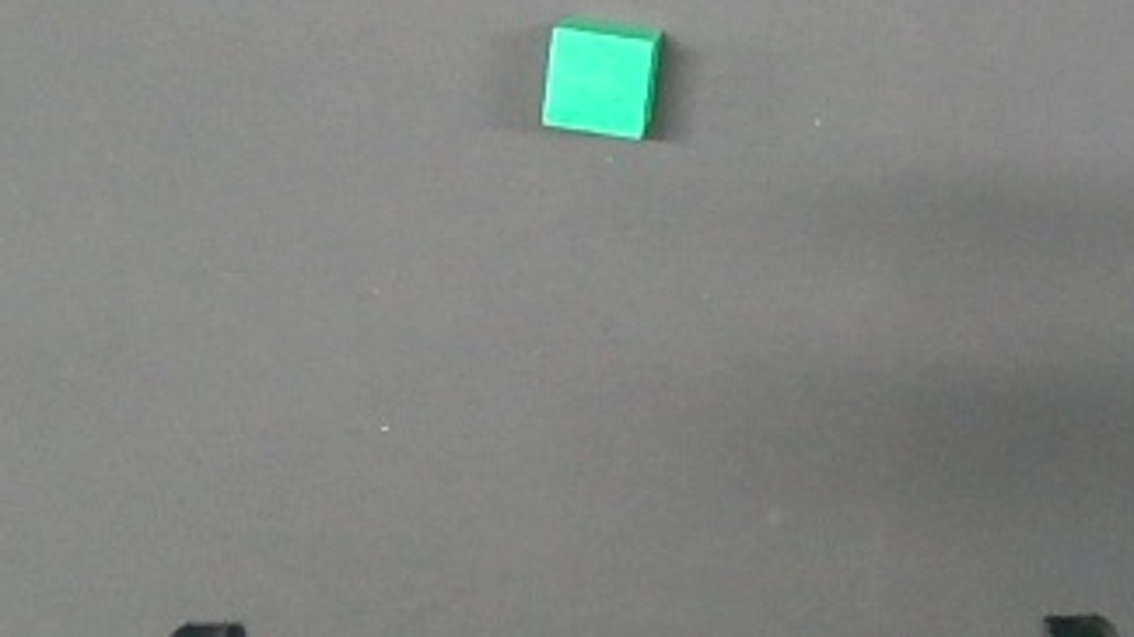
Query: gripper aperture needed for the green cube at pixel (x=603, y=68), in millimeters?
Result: 41 mm
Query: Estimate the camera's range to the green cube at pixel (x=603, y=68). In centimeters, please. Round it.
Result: 49 cm
